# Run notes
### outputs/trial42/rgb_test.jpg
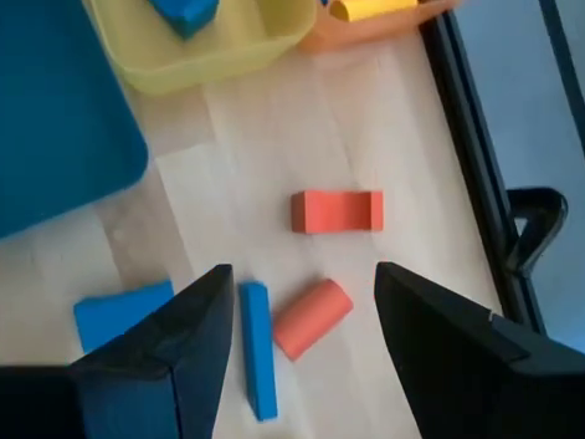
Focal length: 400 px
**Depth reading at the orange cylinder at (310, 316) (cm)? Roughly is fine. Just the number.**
29

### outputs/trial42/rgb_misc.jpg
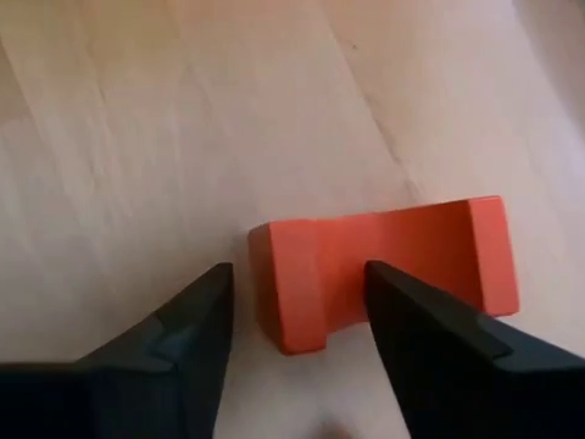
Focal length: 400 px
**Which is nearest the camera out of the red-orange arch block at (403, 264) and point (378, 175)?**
red-orange arch block at (403, 264)

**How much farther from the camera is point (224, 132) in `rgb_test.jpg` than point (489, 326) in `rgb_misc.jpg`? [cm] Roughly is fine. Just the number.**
22

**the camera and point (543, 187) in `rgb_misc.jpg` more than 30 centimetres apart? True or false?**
False

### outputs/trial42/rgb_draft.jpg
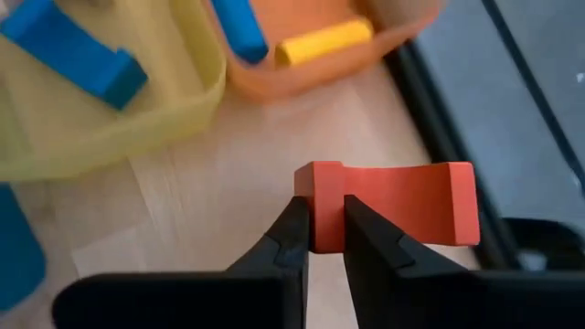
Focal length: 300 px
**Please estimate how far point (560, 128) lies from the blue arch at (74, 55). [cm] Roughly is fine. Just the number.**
174

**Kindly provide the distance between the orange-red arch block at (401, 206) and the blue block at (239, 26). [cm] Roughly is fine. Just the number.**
14

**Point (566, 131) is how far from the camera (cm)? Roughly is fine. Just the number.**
131

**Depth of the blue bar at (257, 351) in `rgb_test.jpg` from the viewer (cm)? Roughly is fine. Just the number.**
27

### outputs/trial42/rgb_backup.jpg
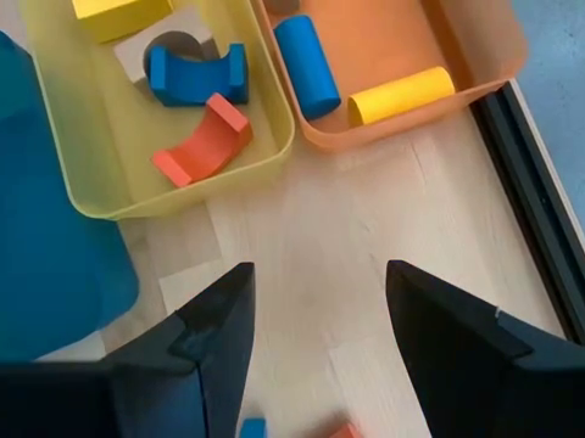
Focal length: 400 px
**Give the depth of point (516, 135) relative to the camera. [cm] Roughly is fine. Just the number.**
26

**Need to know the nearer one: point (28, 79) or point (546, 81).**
point (28, 79)

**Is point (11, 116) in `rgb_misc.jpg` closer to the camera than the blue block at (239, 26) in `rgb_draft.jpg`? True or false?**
True

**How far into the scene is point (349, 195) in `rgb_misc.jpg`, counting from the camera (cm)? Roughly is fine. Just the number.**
13

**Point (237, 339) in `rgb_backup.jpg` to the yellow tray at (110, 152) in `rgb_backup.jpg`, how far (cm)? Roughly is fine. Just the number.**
23

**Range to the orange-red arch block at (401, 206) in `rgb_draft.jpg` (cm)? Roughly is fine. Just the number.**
11

